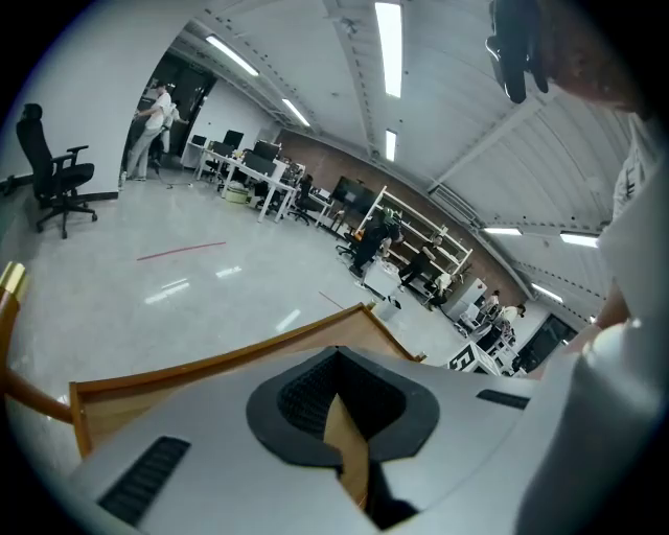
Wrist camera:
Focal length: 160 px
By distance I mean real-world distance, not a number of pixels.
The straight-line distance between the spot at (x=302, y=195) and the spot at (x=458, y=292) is 5.32 meters.
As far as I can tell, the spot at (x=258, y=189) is 2.85 meters from the camera.
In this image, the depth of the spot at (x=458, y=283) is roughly 4.36 meters.
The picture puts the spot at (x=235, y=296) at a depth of 1.08 meters.
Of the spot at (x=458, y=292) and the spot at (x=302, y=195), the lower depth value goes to the spot at (x=302, y=195).
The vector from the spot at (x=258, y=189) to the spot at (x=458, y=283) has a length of 6.12 meters.
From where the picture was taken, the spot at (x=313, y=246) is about 2.96 meters away.
